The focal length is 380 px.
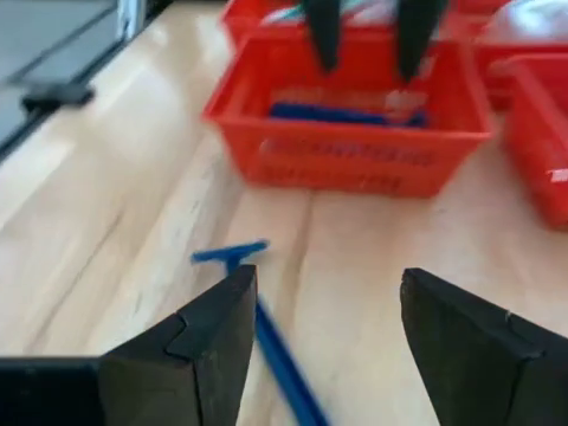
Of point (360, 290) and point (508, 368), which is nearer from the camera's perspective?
point (508, 368)

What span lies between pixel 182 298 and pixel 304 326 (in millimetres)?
65

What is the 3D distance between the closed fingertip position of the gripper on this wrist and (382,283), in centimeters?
10.0

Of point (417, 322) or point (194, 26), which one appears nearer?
point (417, 322)

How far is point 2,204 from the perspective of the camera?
250mm

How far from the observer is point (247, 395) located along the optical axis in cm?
16.6

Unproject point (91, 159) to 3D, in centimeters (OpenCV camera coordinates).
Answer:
(-13.9, -3.9, 27.7)

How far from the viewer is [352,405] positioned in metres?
0.161

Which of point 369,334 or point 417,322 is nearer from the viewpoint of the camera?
point 417,322

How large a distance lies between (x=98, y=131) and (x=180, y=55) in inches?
5.22

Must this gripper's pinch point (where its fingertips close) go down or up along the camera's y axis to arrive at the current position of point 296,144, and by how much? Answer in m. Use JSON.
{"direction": "up", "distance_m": 0.056}

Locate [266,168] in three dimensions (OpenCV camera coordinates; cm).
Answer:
(-1.0, -2.7, 23.2)

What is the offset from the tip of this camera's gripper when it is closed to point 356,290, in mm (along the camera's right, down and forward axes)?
(25, 21, 89)

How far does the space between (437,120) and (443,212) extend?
0.079m

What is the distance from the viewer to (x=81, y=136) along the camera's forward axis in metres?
0.296

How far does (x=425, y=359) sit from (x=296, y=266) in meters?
0.124

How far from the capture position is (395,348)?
17.6 cm

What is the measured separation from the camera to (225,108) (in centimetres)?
23.0

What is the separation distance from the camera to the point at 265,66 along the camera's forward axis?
284mm

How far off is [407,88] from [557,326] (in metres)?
0.185

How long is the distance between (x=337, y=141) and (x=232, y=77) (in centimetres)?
8.6

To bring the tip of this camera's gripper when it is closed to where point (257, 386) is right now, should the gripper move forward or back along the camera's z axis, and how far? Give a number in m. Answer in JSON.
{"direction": "forward", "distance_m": 0.059}

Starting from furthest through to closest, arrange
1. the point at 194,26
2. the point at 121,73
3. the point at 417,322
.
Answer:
1. the point at 194,26
2. the point at 121,73
3. the point at 417,322

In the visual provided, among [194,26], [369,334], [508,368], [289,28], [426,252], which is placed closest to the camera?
[508,368]

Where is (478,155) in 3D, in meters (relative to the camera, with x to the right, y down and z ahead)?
(0.136, -0.040, 0.264)

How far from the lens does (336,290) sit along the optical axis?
198 mm

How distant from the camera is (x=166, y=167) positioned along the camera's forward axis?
0.879 feet
